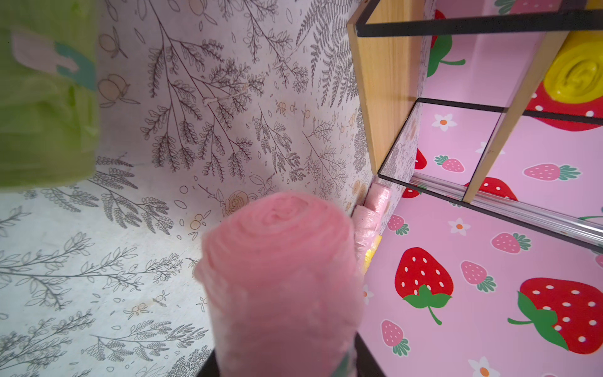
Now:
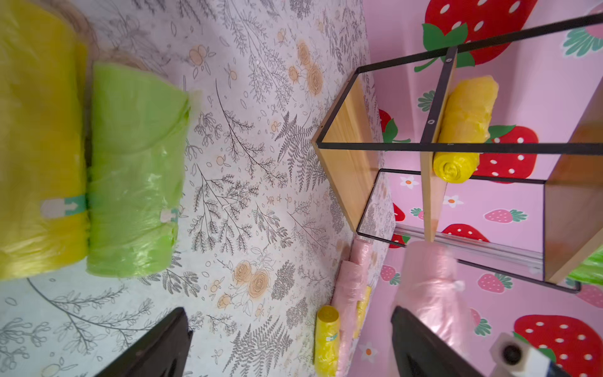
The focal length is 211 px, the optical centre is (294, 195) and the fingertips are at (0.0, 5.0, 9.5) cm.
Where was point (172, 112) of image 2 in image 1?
out of view
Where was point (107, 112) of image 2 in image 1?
out of view
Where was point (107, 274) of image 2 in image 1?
out of view
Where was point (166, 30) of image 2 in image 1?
out of view
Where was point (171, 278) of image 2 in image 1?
[119, 205]
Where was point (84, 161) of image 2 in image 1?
out of view
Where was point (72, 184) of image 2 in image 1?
out of view
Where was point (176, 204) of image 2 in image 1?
[74, 41]
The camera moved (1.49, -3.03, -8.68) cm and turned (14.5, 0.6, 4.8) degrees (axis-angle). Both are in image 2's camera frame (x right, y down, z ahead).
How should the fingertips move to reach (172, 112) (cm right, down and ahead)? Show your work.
In image 1: out of view, so can't triangulate
Estimated depth ~ 15.3 cm
Right of the camera ~ -8.8 cm
Down from the camera ~ -5.7 cm
Offset = (right, down, depth) - fingertips = (-8.8, -5.7, 15.3) - (0.0, 5.0, 9.5) = (-8.8, -10.7, 5.8) cm
Between the fingers? no
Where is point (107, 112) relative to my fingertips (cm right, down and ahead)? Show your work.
In image 1: out of view, so can't triangulate
Estimated depth ~ 13.3 cm
Right of the camera ~ -11.8 cm
Down from the camera ~ -4.9 cm
Offset = (right, down, depth) - fingertips = (-11.8, -4.9, 13.3) - (0.0, 5.0, 9.5) = (-11.8, -9.9, 3.8) cm
Between the fingers? no
